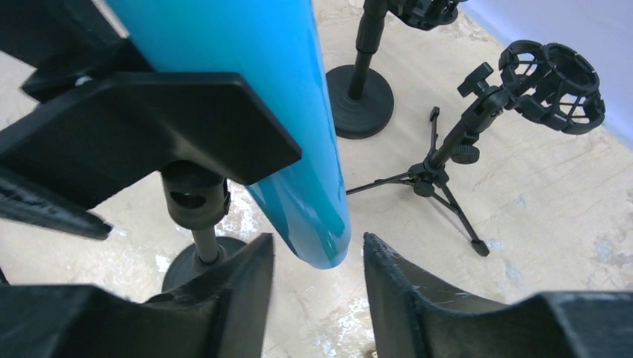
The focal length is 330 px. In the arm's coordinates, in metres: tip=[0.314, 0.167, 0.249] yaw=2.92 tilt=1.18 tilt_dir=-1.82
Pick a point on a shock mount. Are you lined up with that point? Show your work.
Shock mount: pixel (552, 78)
Going straight down, the gripper lands at: (318, 240)
Gap right in the image ≈ 0.182 m
Gap up in the image ≈ 0.134 m
Image right, in the arm's axes = (cos(yaw), sin(yaw)) = (cos(2.92), sin(2.92)) = (-0.976, 0.220)
Image up, in the arm's axes = (-sin(yaw), cos(yaw)) = (-0.220, -0.976)
Move = gap right * image right + gap up * image up = 0.182 * (-0.976, 0.220) + 0.134 * (-0.220, -0.976) = (-0.207, -0.091) m
Target = tip + move = (0.314, 0.167) + (-0.207, -0.091) = (0.107, 0.076) m
Length of the move = sqrt((-0.207)^2 + (-0.091)^2) = 0.226 m
Lined up (within 0.02 m)? 0.226 >= 0.02, so no
